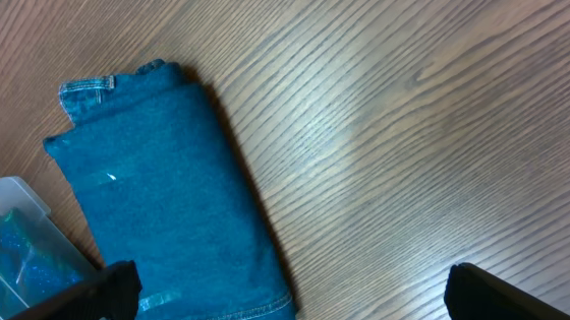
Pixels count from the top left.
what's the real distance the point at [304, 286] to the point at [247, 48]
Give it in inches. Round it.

Approx. 10 inches.

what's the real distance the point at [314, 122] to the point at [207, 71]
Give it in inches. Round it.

Approx. 5 inches.

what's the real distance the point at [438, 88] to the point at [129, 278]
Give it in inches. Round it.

Approx. 12 inches.

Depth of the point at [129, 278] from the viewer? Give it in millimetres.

Approx. 92 millimetres.

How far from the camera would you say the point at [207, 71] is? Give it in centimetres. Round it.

Approx. 35 centimetres.

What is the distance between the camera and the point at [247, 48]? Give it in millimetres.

Approx. 332 millimetres.

